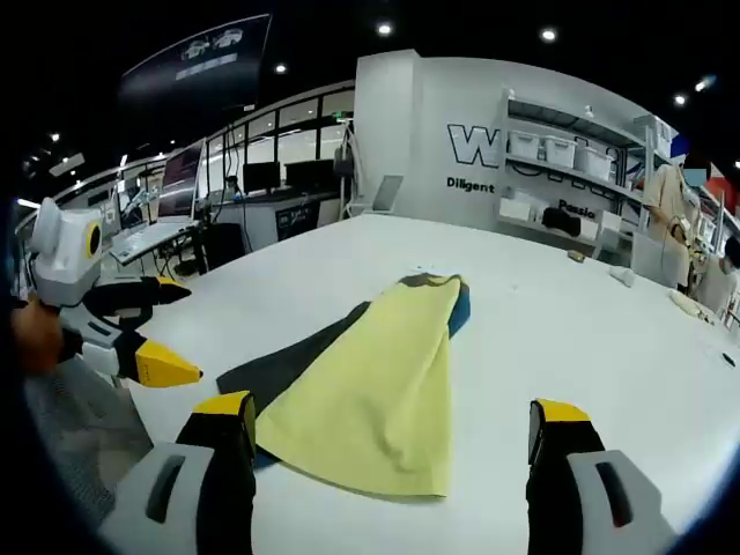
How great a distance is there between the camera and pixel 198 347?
0.28 meters

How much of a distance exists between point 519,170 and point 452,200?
2.783 ft

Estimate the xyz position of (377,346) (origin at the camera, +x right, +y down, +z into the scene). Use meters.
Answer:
(-0.010, 0.072, 0.302)

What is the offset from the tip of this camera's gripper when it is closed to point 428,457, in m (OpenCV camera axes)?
(0.027, 0.092, 0.047)

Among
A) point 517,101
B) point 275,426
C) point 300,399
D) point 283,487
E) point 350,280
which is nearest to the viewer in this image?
point 283,487

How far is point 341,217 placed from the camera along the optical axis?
265.4cm

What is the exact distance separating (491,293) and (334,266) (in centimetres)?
35.9

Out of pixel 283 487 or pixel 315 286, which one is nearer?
pixel 283 487

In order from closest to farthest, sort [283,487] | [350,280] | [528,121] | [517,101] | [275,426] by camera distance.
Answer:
[283,487] < [275,426] < [350,280] < [517,101] < [528,121]

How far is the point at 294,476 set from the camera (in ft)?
0.50

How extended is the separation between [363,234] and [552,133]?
2487 millimetres

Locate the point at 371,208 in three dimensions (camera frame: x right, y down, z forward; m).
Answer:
(-0.140, -0.847, 2.458)

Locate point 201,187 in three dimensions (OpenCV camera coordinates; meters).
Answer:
(-4.811, -2.669, 4.641)

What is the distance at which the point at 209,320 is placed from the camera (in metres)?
0.34

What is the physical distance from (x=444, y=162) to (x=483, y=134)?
56.4 centimetres

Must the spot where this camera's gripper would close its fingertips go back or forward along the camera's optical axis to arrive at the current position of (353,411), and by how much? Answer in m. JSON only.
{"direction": "forward", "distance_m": 0.094}

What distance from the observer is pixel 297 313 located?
0.38m

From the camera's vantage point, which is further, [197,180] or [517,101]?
[517,101]

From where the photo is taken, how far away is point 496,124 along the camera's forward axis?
1.95 meters

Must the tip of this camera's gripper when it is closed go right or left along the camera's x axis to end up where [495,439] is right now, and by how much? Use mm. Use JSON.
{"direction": "right", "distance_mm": 98}

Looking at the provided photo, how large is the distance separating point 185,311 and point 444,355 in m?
0.47

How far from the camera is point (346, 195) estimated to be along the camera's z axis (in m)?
2.62

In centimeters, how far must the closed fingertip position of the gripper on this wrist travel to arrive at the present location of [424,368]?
14.4

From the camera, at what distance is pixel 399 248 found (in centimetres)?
71.1

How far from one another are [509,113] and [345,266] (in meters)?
2.52

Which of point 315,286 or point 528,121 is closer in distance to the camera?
point 315,286

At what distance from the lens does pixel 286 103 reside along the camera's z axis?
308.0 cm
